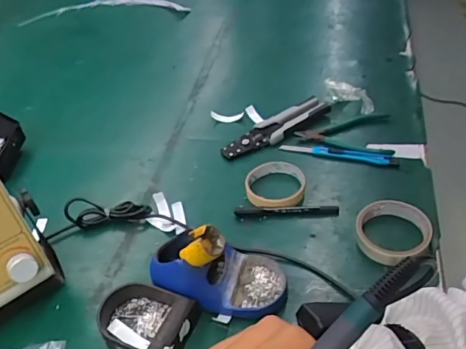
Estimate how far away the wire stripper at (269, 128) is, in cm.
75.0
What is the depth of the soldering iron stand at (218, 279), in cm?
52.3
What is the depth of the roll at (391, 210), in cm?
56.9
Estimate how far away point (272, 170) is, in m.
0.648
